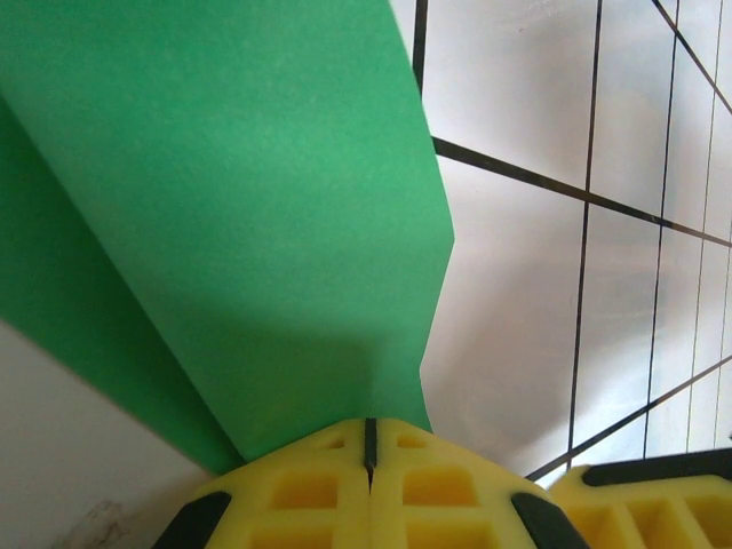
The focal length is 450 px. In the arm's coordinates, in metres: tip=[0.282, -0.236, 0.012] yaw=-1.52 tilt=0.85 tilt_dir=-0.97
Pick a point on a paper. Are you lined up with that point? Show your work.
Paper: pixel (252, 206)
Where the gripper would land if lowered straight down: (355, 435)
Gap right in the image ≈ -0.027 m
Gap up in the image ≈ 0.046 m
Image right, in the arm's axes = (cos(yaw), sin(yaw)) = (cos(-1.52), sin(-1.52)) = (0.051, -0.999)
Image up, in the arm's axes = (-sin(yaw), cos(yaw)) = (0.999, 0.051)
Move = gap right × image right + gap up × image up = -0.027 × (0.051, -0.999) + 0.046 × (0.999, 0.051) = (0.045, 0.029) m
New position = tip + move = (0.282, -0.236) + (0.045, 0.029) = (0.327, -0.207) m
Length of the move = √(0.045² + 0.029²) = 0.054 m
Lined up (within 0.02 m)? 0.054 ≥ 0.02, so no
